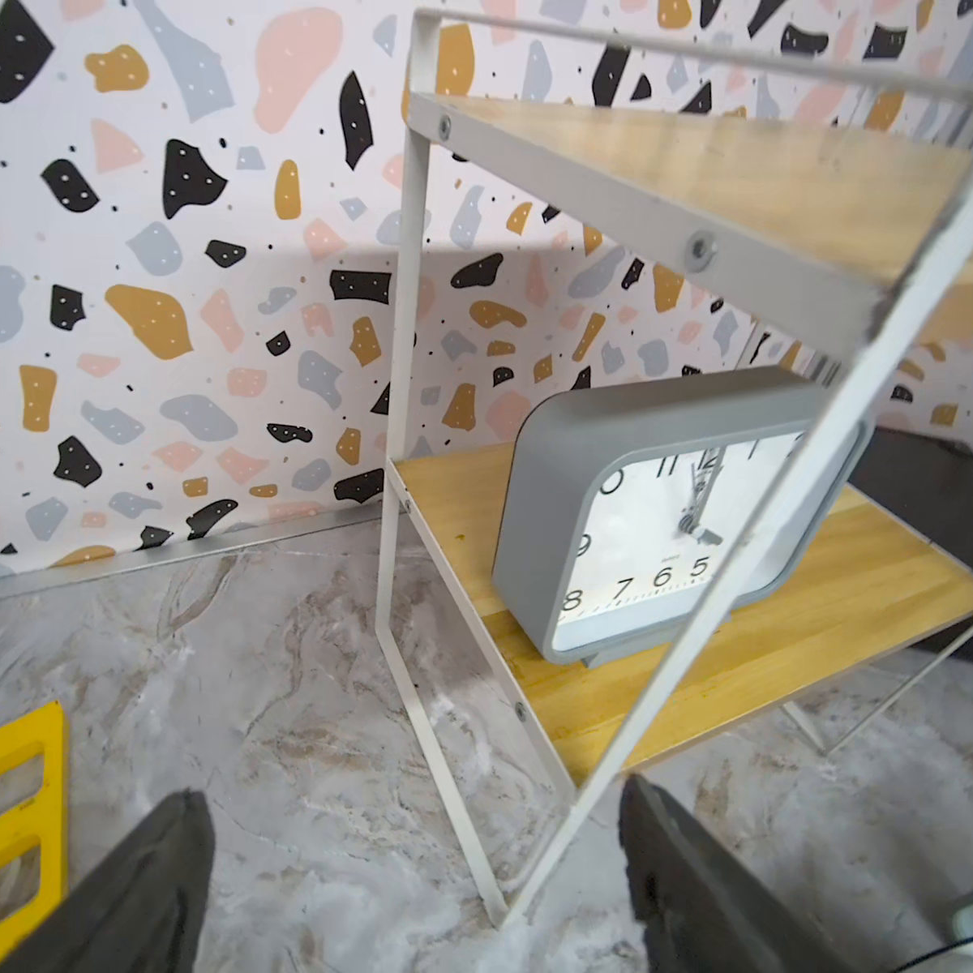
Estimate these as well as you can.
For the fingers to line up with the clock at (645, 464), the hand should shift 76 mm to the right.
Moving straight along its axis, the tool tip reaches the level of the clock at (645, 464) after 105 mm.
